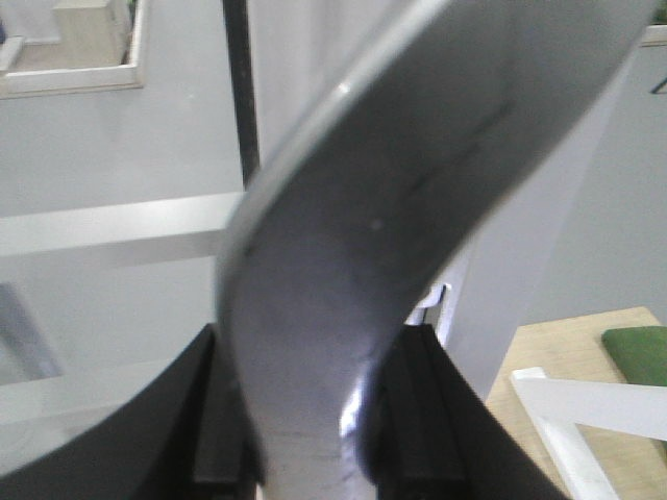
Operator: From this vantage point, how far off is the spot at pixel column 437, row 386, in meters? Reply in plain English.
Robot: In camera coordinates, the spot at pixel column 437, row 386 has a depth of 0.089 m.
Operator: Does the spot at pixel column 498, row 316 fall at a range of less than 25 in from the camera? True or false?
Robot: true
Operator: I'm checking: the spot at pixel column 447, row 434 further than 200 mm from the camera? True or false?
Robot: false
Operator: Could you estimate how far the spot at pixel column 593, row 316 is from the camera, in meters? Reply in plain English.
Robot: The range from the camera to the spot at pixel column 593, row 316 is 1.349 m.
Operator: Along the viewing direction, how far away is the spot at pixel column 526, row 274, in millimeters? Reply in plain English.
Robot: From the lens, the spot at pixel column 526, row 274 is about 267 mm away.
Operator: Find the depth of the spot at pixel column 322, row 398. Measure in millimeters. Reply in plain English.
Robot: Relative to the camera, the spot at pixel column 322, row 398 sits at a depth of 82 mm.
